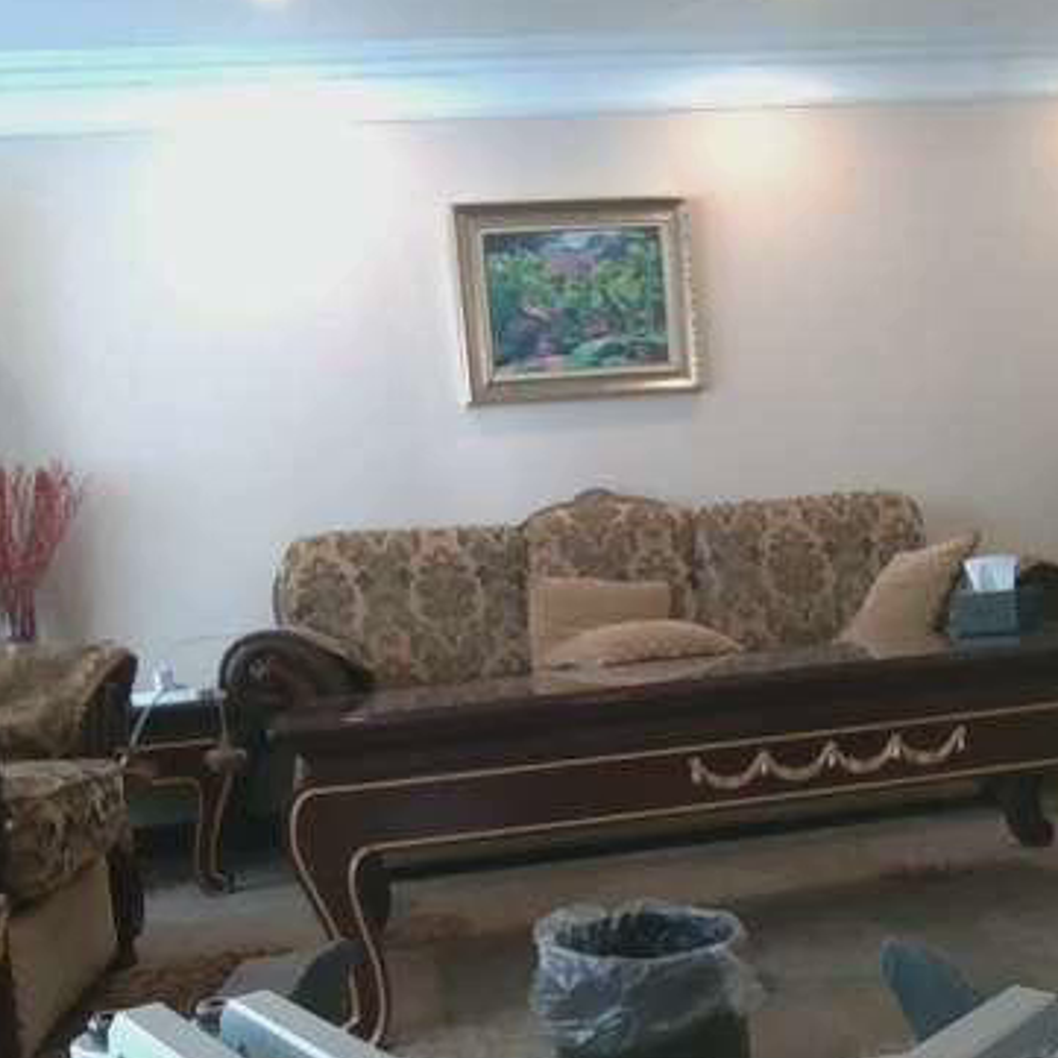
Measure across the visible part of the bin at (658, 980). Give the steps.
Actual span ≈ 23.4 cm
Opposite edges: (534, 980), (757, 980)
Apparent span = 757 - 534 = 223 px
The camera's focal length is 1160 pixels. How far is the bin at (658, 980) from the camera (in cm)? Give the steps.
Depth = focal length · actual span / apparent span = 1160 · 23.4 / 223 = 121.7 cm
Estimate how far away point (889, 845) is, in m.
2.796
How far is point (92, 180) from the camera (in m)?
3.639
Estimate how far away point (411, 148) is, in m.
3.778
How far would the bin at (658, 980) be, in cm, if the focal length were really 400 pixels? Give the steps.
Depth = focal length · actual span / apparent span = 400 · 23.4 / 223 = 42.0 cm
